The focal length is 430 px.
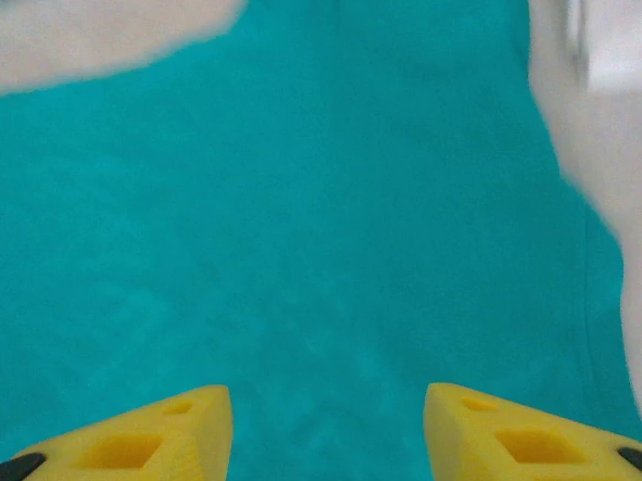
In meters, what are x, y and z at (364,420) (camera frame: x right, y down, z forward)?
(0.024, 0.100, 0.236)

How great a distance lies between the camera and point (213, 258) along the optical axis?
0.28 m

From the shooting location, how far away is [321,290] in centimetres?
25.6

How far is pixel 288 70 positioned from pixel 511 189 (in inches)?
6.31

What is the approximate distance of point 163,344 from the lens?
28.8cm

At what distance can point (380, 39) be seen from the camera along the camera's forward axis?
0.26 m

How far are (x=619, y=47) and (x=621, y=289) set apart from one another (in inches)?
4.63

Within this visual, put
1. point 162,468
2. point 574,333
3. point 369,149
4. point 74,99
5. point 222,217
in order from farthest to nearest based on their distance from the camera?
point 74,99 > point 222,217 > point 369,149 > point 574,333 > point 162,468

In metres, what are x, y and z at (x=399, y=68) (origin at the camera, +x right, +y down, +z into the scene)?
(0.047, -0.103, 0.256)

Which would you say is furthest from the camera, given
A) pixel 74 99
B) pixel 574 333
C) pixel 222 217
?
pixel 74 99

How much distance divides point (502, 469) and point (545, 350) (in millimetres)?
177

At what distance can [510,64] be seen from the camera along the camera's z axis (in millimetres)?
235

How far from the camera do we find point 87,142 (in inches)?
13.33

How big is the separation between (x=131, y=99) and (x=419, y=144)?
225mm

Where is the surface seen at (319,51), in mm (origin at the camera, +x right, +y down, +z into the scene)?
(-1, -123, 277)

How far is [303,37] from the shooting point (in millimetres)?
282

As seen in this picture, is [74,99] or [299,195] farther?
[74,99]

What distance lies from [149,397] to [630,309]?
0.29 metres

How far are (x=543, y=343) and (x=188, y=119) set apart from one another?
0.874ft

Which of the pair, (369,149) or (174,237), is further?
(174,237)

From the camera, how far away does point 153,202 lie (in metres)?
0.31

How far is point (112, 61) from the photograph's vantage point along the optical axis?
1.129 feet
